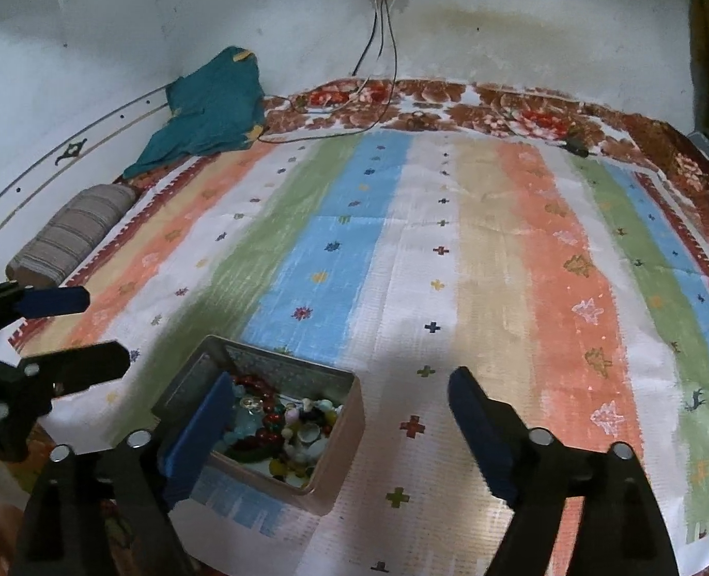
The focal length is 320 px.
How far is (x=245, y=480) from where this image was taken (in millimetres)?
188

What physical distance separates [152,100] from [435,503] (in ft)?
4.75

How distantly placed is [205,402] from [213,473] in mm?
183

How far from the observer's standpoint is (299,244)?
0.44m

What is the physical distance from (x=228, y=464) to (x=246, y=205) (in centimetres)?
46.6

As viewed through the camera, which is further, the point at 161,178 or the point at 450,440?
the point at 161,178

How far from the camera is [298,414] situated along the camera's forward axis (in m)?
0.24

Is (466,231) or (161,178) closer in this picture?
(466,231)

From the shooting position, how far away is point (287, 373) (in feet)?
0.80

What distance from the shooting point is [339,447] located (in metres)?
0.18

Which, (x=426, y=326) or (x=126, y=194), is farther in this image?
(x=126, y=194)

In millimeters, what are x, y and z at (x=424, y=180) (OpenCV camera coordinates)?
(122, -188, 525)

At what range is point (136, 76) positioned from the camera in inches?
32.05

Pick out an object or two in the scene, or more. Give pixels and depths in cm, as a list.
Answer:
- teal garment (212, 105): 83.5 cm
- box (341, 420): 18.3 cm

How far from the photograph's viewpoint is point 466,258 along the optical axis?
0.37 metres

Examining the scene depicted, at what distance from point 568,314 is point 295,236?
37.4 cm

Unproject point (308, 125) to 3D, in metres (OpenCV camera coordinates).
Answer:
(-0.131, -0.470, 0.826)

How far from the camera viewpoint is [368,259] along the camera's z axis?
393 mm
